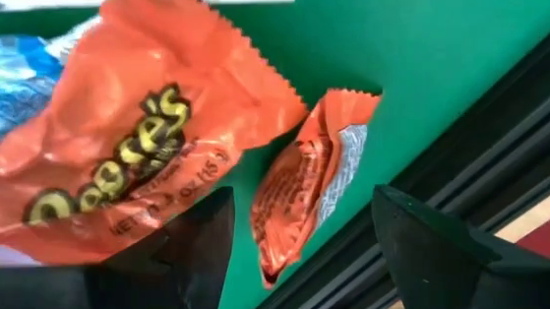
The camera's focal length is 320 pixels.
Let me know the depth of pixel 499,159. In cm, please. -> Around 12.2 cm
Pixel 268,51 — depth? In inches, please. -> Around 3.2 in
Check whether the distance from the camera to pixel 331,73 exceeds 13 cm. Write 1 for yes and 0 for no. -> 0
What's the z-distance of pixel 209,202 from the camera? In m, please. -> Around 0.091 m
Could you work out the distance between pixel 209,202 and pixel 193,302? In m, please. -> Around 0.029 m
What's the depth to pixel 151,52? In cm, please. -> Around 6.0 cm
